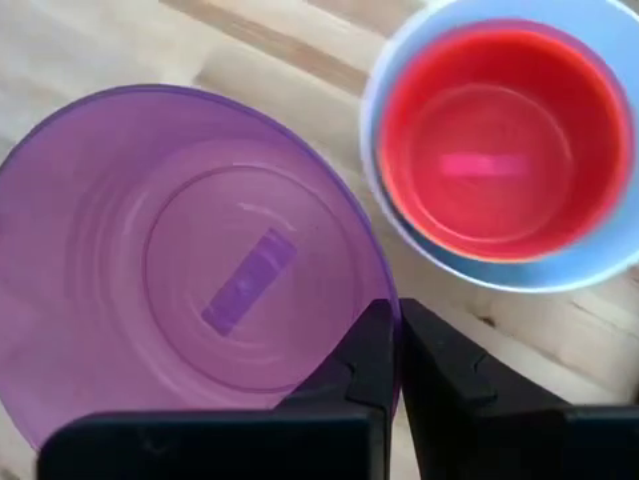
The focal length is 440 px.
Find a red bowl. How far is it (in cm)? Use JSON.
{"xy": [505, 147], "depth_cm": 24.8}
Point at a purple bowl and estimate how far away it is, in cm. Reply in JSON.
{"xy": [180, 268], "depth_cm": 13.7}
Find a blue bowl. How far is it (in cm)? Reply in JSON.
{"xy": [599, 22], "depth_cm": 22.1}
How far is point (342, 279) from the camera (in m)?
0.132
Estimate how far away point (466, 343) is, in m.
0.079
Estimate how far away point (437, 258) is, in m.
0.217
